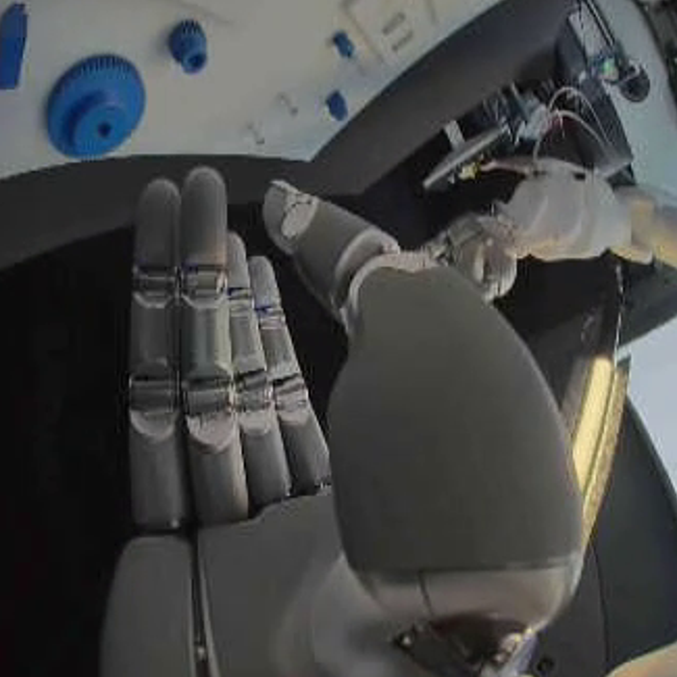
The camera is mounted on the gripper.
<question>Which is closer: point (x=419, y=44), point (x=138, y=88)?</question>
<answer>Point (x=138, y=88).</answer>
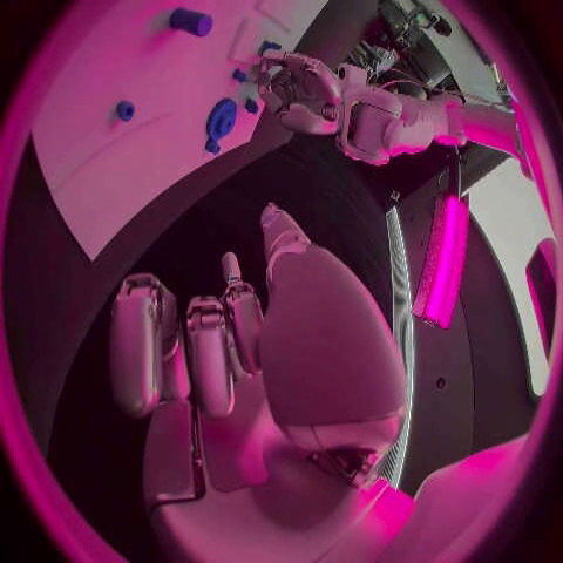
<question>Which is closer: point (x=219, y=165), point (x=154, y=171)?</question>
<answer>Point (x=154, y=171).</answer>
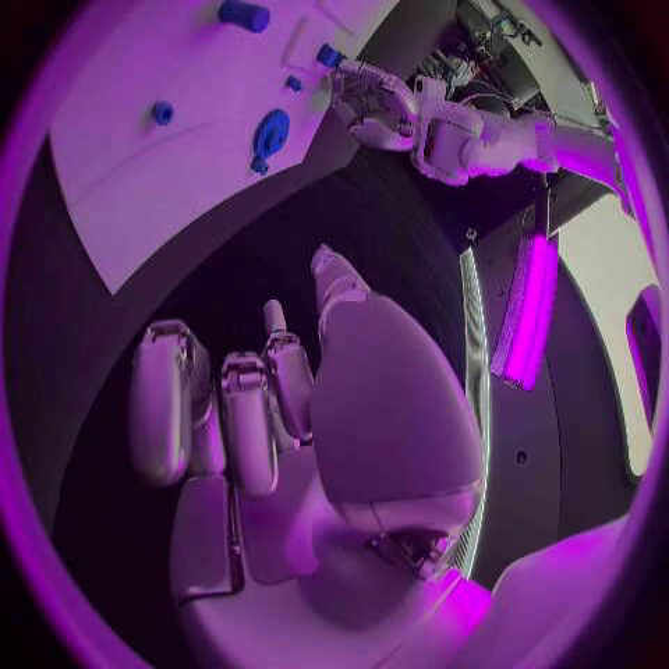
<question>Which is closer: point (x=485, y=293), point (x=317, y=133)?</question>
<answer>Point (x=317, y=133).</answer>
